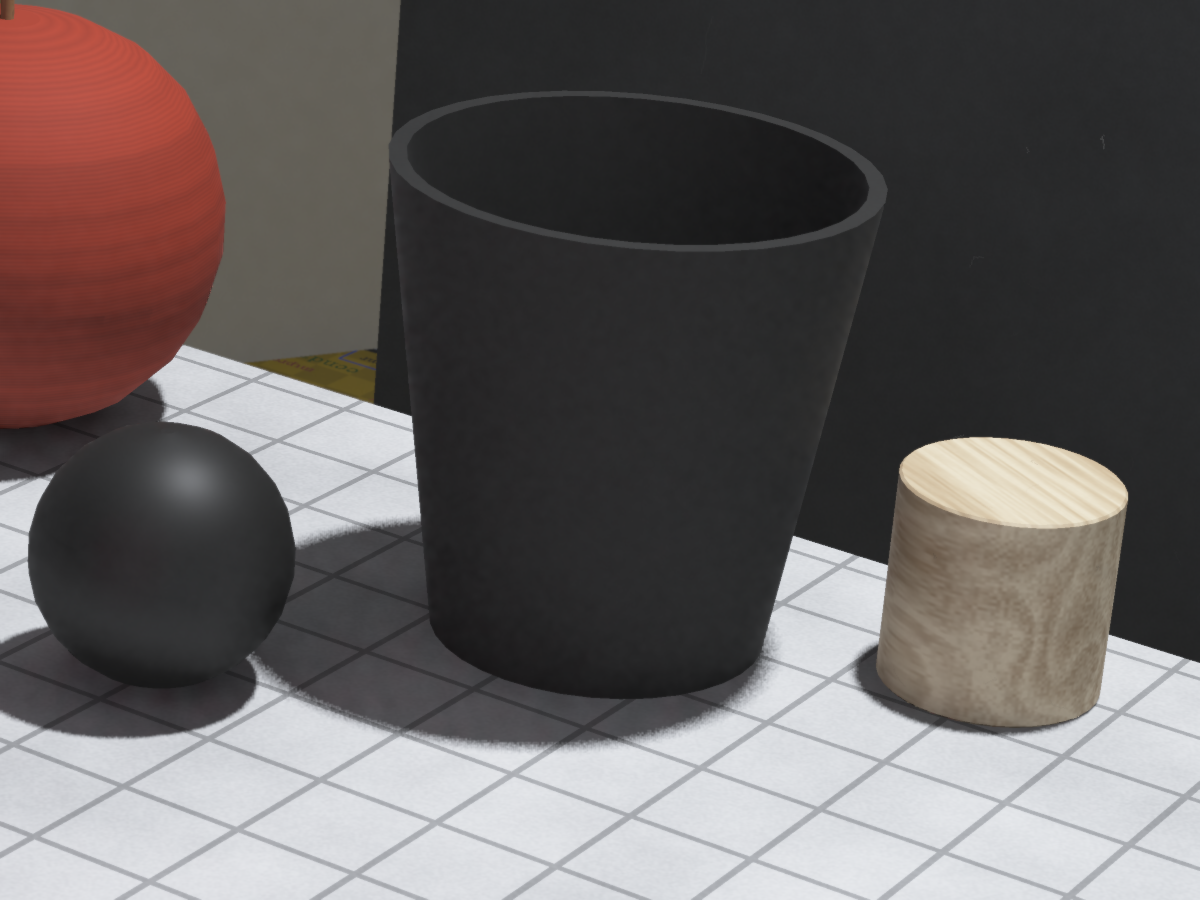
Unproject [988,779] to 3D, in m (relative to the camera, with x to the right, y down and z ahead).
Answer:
(0.062, 0.053, 0.650)

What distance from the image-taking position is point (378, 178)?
333.4 centimetres

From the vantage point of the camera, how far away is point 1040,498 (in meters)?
0.666

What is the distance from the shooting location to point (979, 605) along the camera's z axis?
661mm

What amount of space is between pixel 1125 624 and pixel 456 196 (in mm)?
395

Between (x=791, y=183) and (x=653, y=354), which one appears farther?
(x=791, y=183)

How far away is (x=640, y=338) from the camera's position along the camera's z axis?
2.074ft

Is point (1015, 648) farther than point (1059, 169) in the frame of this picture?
No

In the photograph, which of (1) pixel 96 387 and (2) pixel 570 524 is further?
(1) pixel 96 387

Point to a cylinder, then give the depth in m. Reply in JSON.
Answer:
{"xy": [1000, 581], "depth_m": 0.659}

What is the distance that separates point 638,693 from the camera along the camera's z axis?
66.7 cm

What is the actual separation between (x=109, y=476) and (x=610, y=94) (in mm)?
119

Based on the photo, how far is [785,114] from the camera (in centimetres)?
104.7

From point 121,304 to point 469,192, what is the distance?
7.3cm

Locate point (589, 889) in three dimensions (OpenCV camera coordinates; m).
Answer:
(-0.002, 0.065, 0.605)

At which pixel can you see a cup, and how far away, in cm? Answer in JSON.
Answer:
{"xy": [619, 374], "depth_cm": 63.5}

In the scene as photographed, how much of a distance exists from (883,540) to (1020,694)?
402 millimetres

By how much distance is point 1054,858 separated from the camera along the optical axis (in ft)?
2.057

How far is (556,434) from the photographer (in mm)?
643
